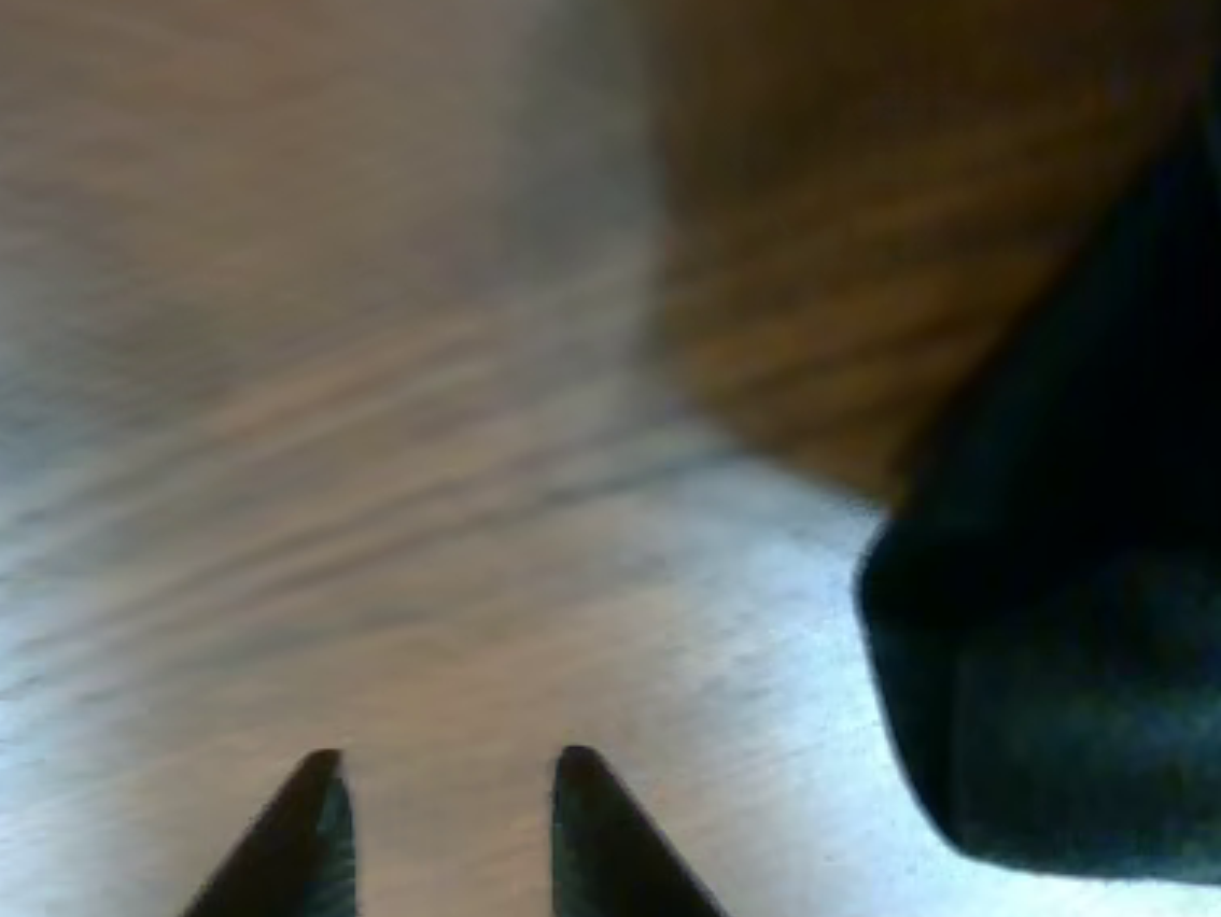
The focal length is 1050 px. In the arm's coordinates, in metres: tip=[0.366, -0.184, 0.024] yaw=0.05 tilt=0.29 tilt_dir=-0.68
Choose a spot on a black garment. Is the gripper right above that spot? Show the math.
Black garment: at (1180, 573)
Spot straight below the gripper: (393, 554)
Error right in the image ≈ 0.070 m
Error up in the image ≈ 0.016 m
Image right, in the arm's axes = (cos(yaw), sin(yaw)) = (cos(0.05), sin(0.05)) = (0.999, 0.050)
Image up, in the arm's axes = (-sin(yaw), cos(yaw)) = (-0.050, 0.999)
Move = error right × image right + error up × image up = 0.070 × (0.999, 0.050) + 0.016 × (-0.050, 0.999) = (0.069, 0.019) m
Goal = tip + move = (0.366, -0.184) + (0.069, 0.019) = (0.435, -0.165) m
Distance to move = √(0.069² + 0.019²) = 0.072 m
Lined up (within 0.02 m)? 0.072 ≥ 0.02, so no
